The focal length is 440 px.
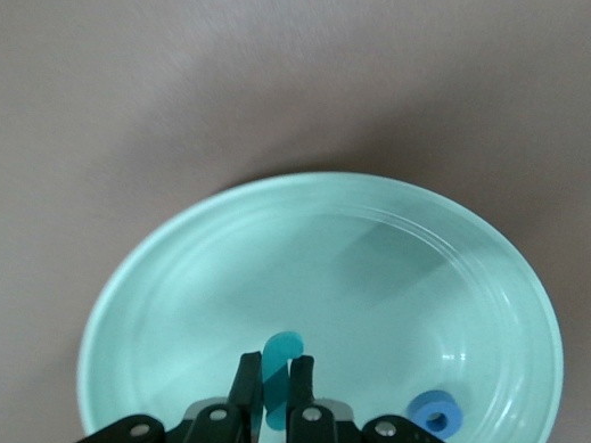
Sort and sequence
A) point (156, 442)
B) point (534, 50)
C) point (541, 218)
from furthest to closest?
point (541, 218) → point (534, 50) → point (156, 442)

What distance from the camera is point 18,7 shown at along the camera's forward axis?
160 mm

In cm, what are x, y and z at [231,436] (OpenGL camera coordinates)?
(-1.6, -5.3, -11.0)

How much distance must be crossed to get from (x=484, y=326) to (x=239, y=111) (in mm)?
139

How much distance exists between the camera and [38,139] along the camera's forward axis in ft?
0.571

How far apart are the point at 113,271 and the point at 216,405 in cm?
9.5

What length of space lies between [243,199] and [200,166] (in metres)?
0.030

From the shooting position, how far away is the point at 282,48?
166 millimetres

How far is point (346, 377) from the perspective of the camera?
0.205 m

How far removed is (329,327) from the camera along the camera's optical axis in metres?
0.197

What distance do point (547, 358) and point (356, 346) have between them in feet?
0.260

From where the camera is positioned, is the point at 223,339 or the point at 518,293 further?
the point at 223,339

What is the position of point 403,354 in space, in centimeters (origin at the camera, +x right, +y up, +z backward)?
(5.0, -6.1, -20.2)

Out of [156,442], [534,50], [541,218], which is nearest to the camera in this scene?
[156,442]

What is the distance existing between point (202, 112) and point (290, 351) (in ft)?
0.315

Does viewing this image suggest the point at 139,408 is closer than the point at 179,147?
No

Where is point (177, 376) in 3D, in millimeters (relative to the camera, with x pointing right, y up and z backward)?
(-54, -70, -201)

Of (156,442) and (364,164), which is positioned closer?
(156,442)

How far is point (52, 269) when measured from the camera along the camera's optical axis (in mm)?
191

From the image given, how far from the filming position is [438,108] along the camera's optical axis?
17.3 centimetres

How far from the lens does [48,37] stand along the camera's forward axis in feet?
0.535

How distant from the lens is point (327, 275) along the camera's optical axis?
189 millimetres

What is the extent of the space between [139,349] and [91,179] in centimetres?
7.4
